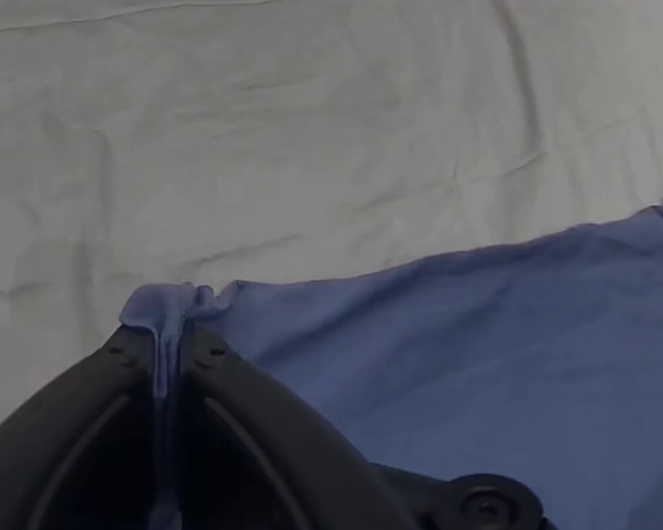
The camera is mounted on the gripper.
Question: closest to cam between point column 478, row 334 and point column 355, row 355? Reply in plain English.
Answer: Comparing point column 478, row 334 and point column 355, row 355, the smaller distance from the camera belongs to point column 355, row 355.

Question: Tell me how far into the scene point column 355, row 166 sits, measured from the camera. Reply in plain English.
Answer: The photo places point column 355, row 166 at a depth of 10.7 inches.

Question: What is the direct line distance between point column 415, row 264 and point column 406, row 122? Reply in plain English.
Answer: In the real scene, point column 415, row 264 and point column 406, row 122 are separated by 4.3 inches, point to point.

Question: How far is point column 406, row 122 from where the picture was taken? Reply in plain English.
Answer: From where the picture was taken, point column 406, row 122 is about 11.9 inches away.

